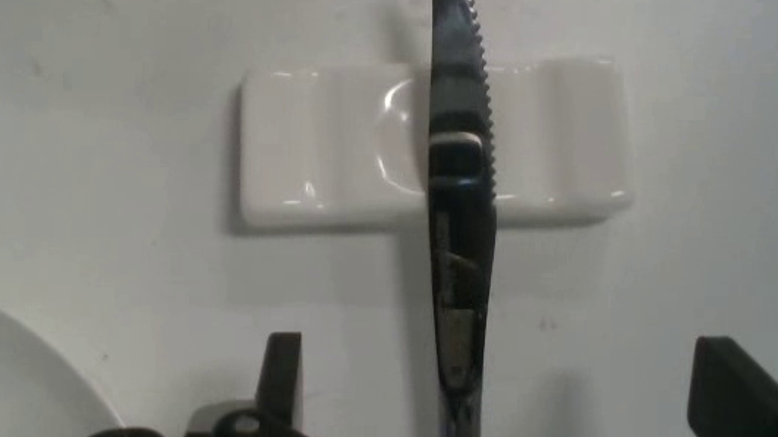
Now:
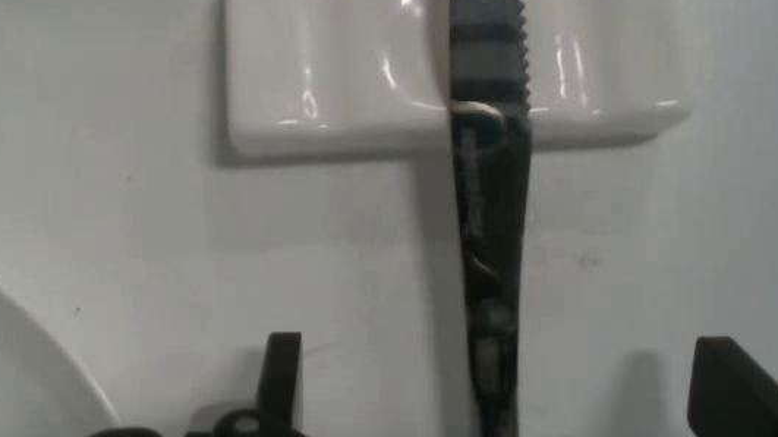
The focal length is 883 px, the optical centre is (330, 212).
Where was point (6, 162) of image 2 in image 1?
[50, 226]
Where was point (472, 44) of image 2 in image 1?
[447, 135]
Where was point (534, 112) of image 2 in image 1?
[499, 198]
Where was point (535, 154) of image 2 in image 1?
[499, 231]
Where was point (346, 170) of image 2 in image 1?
[340, 241]
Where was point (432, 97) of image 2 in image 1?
[414, 184]
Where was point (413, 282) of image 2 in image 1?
[395, 339]
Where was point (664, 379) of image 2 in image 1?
[610, 430]
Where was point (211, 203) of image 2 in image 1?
[223, 266]
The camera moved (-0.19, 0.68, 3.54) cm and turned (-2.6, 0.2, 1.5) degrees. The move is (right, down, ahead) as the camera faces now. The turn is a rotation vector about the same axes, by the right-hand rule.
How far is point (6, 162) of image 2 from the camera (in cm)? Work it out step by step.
In image 1: (50, 226)
Lens distortion: small
With the camera's turn undone = (50, 226) rotated by (2.6, -0.2, -1.5) degrees = (47, 193)
Shift in x = 47 - 6 = 41 px
Pixels from centre = 47 - 330 = -283 px
Depth = (focal length * move right - pixels from centre * move ahead) / shift = (883 * (-0.19) - (-283) * 3.54) / 41 = (-167.77 - (-1001.82)) / 41 = 834.05 / 41 = 20.3 cm
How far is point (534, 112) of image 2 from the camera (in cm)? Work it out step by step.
In image 1: (499, 198)
Lens distortion: small
With the camera's turn undone = (499, 198) rotated by (2.6, -0.2, -1.5) degrees = (495, 154)
Shift in y = 154 - 112 = 42 px
Pixels from centre = 154 - 212 = -58 px
Depth = (focal length * move down - pixels from centre * move ahead) / shift = (883 * 0.68 - (-58) * 3.54) / 42 = (600.44 - (-205.32)) / 42 = 805.76 / 42 = 19.2 cm
